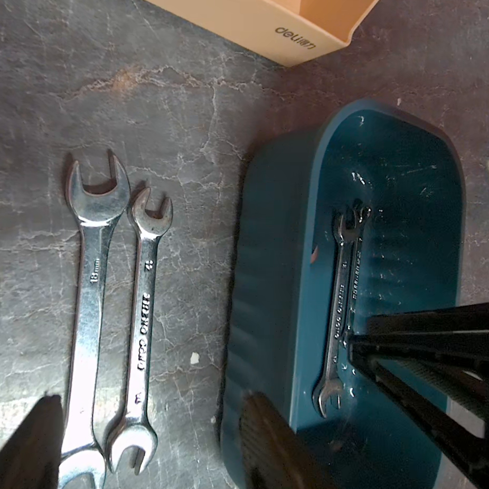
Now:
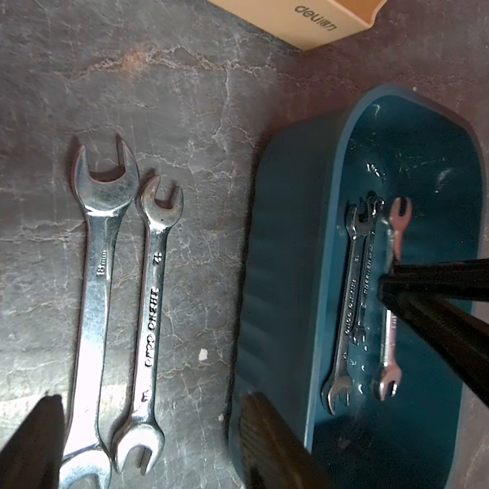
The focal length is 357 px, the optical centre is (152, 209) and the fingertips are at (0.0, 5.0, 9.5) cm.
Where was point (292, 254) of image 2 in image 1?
[276, 262]
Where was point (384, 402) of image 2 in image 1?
[375, 405]
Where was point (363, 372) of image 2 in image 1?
[353, 376]
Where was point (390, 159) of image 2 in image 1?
[376, 167]
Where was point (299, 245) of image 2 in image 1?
[281, 255]
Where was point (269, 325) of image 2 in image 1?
[257, 330]
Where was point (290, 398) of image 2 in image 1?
[275, 399]
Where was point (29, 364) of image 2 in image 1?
[27, 367]
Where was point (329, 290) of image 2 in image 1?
[313, 298]
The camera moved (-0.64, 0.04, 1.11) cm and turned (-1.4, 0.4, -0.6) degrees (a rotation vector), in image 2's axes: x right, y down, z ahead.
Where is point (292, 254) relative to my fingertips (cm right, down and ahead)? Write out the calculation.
Same point in image 1: (276, 262)
Lens distortion: small
With the camera's turn undone = (276, 262) rotated by (1.4, -0.4, 0.6) degrees = (272, 254)
Disparity in x = 272 - 292 = -20 px
Pixels from centre = 272 - 152 = 120 px
Depth = (focal length · move right - pixels from centre · move ahead) / disparity = (357 · (-0.64) - 120 · 1.11) / (-20) = (-228.48 - 133.2) / (-20) = -361.68 / (-20) = 18.1 cm
Right of the camera ≈ 7.2 cm
Down from the camera ≈ 2.1 cm
Offset = (right, down, depth) - fingertips = (7.2, 2.1, 18.1) - (0.0, 5.0, 9.5) = (7.2, -2.9, 8.6) cm
Would the fingertips close on that exact spot? no
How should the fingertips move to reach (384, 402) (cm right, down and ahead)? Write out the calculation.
Same point in image 1: (375, 405)
Lens distortion: small
With the camera's turn undone = (375, 405) rotated by (1.4, -0.4, 0.6) degrees = (367, 395)
Disparity in x = 367 - 384 = -17 px
Pixels from centre = 367 - 152 = 215 px
Depth = (focal length · move right - pixels from centre · move ahead) / disparity = (357 · (-0.64) - 215 · 1.11) / (-17) = (-228.48 - 238.65) / (-17) = -467.13 / (-17) = 27.5 cm
Right of the camera ≈ 18.0 cm
Down from the camera ≈ 14.0 cm
Offset = (right, down, depth) - fingertips = (18.0, 14.0, 27.5) - (0.0, 5.0, 9.5) = (18.0, 9.0, 18.0) cm
Would the fingertips close on that exact spot? no
